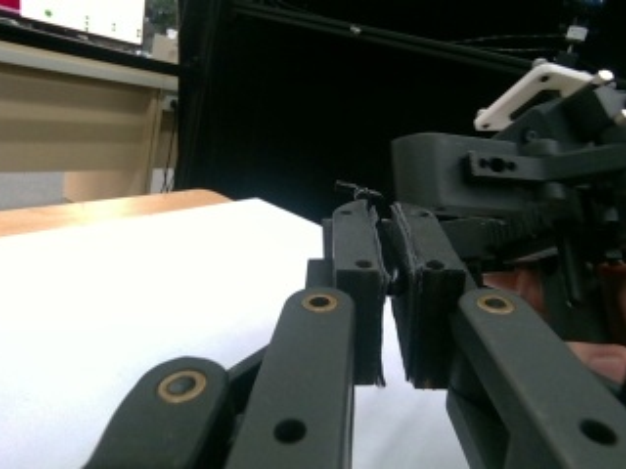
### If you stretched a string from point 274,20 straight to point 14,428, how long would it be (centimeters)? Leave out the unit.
133.4

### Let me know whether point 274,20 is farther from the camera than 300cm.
No

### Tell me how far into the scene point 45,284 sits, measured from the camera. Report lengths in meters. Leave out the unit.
0.327

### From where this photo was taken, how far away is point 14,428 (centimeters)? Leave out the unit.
21.1

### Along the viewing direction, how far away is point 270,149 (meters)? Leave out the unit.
1.388

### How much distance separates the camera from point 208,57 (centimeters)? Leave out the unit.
142.4

